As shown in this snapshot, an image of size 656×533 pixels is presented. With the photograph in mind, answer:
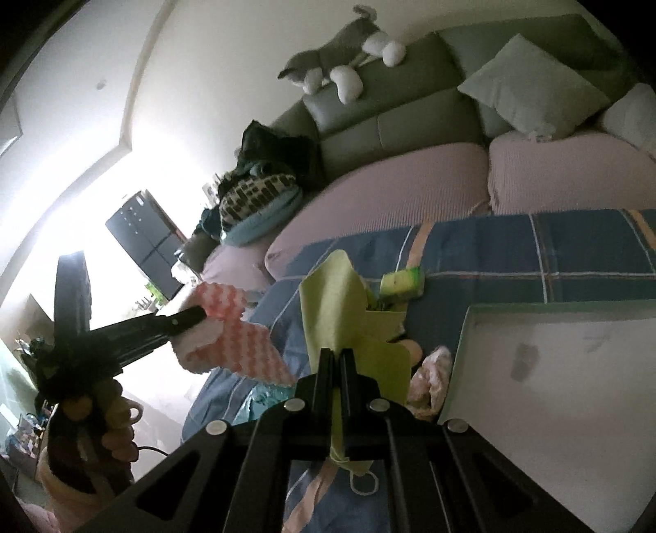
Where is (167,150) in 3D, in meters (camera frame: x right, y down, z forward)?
(-1.946, -1.634, 2.159)

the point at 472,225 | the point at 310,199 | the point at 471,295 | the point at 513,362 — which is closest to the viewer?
the point at 513,362

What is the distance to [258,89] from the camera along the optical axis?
4.105 ft

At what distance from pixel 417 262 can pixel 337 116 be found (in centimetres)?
99.3

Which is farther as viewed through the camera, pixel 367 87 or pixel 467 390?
pixel 367 87

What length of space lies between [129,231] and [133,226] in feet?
0.357

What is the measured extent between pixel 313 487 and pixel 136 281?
14.473ft

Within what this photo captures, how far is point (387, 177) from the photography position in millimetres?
732

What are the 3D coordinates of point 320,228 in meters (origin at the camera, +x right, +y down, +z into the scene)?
(-0.034, -0.178, 0.733)

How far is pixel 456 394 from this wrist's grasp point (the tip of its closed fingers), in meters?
0.164

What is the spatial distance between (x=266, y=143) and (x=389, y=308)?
1239 mm

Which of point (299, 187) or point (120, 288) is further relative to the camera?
point (120, 288)

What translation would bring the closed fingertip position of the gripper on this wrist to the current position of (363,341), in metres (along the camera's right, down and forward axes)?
(0.017, -0.006, 0.014)

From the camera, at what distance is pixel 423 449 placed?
0.184ft

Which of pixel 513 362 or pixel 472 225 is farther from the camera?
pixel 472 225

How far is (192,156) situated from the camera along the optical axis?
207.3 centimetres

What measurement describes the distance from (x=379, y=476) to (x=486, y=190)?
60.6 cm

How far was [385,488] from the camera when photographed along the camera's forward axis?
182 mm

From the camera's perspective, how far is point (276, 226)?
40.83 inches

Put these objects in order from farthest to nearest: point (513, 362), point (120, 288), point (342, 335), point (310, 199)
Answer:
point (120, 288), point (310, 199), point (513, 362), point (342, 335)

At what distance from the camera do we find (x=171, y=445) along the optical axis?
2568mm

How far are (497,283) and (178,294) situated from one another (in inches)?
166.27

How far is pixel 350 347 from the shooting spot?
0.134m

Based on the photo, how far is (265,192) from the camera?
3.409 feet

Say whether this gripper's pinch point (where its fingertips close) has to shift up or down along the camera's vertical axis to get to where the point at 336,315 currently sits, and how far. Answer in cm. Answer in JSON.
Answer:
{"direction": "up", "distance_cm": 2.3}

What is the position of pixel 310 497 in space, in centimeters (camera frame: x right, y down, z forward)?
(-2.4, 22.9, 20.5)

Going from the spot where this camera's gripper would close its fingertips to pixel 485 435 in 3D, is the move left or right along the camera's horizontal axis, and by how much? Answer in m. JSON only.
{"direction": "right", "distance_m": 0.138}
